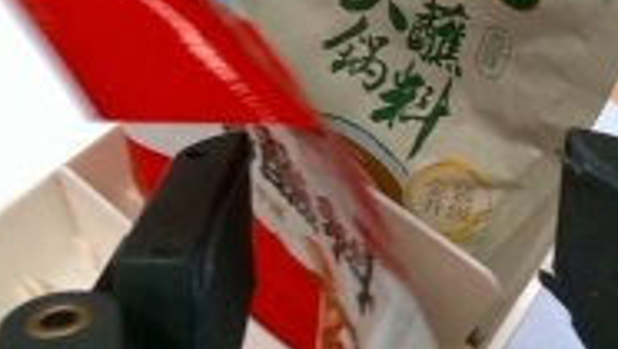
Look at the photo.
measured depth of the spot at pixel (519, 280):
18.6 centimetres
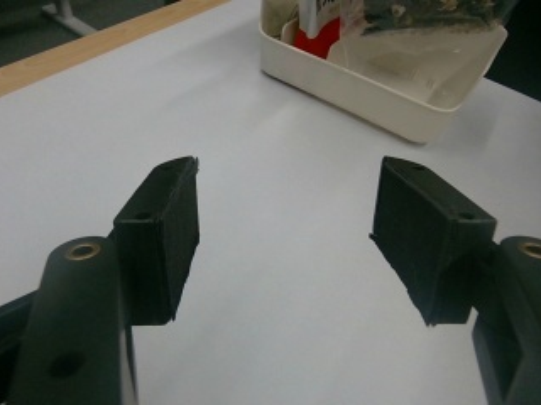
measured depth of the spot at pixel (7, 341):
6.5 centimetres
